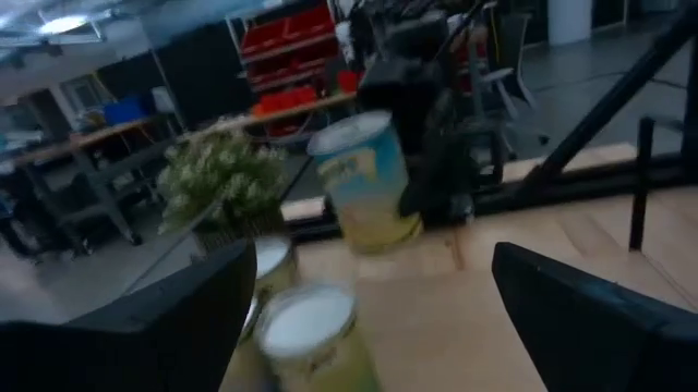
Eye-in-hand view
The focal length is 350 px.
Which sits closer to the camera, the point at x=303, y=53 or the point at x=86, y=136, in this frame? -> The point at x=86, y=136 is nearer the lens.
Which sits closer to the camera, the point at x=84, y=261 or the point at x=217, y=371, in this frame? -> The point at x=217, y=371 is nearer the lens.
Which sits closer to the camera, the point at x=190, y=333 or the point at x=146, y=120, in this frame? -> The point at x=190, y=333 is nearer the lens.
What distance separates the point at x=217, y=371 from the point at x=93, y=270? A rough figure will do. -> I get 3.8 m.
